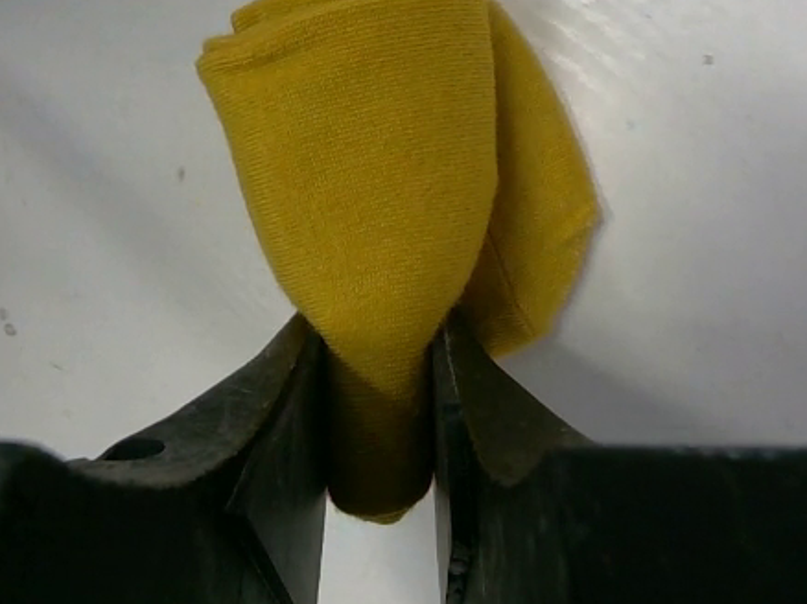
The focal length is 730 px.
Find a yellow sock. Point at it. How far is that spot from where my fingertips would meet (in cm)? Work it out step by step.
Where the fingertips would meet: at (383, 312), depth ≈ 14.9 cm
Yellow sock: at (413, 170), depth ≈ 11.2 cm
Forward = object depth - fingertip depth = 11.2 - 14.9 = -3.7 cm
Right of the fingertips ≈ 0.6 cm
Down from the fingertips ≈ -2.7 cm
Distance = √(forward² + right² + down²) = √((-3.7)² + 0.6² + (-2.7)²) = 4.6 cm
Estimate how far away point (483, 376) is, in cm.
9.9
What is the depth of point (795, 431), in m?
0.132
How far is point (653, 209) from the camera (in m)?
0.134
